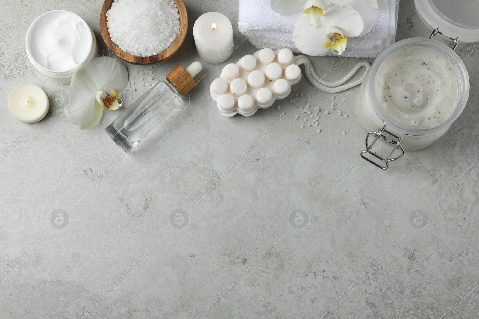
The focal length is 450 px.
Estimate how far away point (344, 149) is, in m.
0.50
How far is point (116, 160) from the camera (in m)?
0.51
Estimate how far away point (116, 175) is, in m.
0.51
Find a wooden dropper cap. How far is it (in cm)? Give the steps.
Pixel: (184, 77)
Endpoints: (174, 85), (201, 63)
Size in pixels = √((201 - 174)² + (85 - 63)²) = 35 px
Real size ≈ 3.6 cm
Depth = focal length × real size / size in pixels = 450 × 3.6 / 35 = 46.3 cm
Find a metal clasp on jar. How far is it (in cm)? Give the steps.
Pixel: (387, 139)
Endpoints: (368, 161), (404, 134)
Size in pixels = √((404 - 368)² + (161 - 134)²) = 45 px
Real size ≈ 4.8 cm
Depth = focal length × real size / size in pixels = 450 × 4.8 / 45 = 48.0 cm
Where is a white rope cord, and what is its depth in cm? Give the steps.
Pixel: (331, 84)
Endpoints: (294, 63), (362, 80)
Size in pixels = √((362 - 294)² + (80 - 63)²) = 70 px
Real size ≈ 7.7 cm
Depth = focal length × real size / size in pixels = 450 × 7.7 / 70 = 49.5 cm
